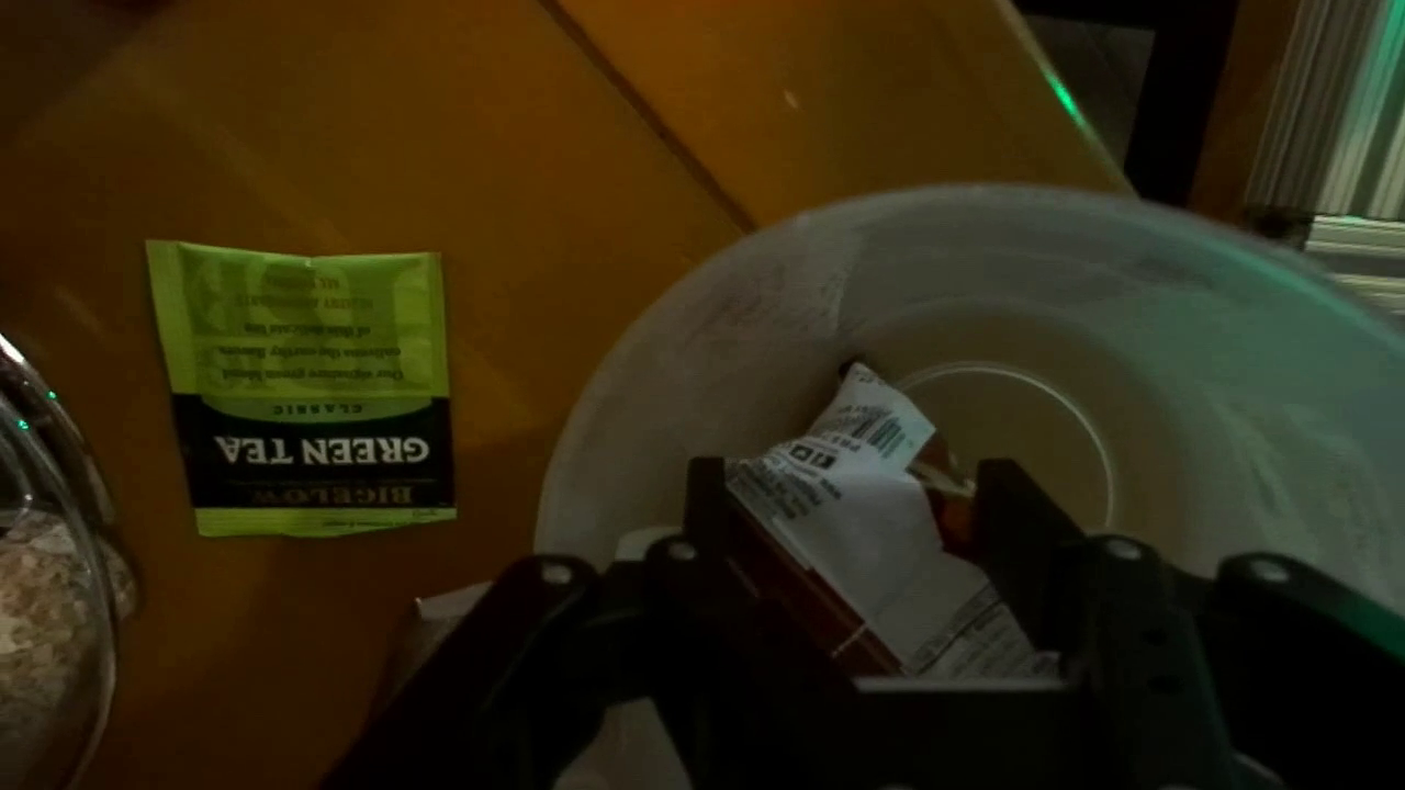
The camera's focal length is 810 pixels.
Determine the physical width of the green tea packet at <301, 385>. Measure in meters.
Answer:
About 0.067 meters
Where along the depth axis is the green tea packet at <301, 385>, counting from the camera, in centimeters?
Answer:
About 20.3 centimeters
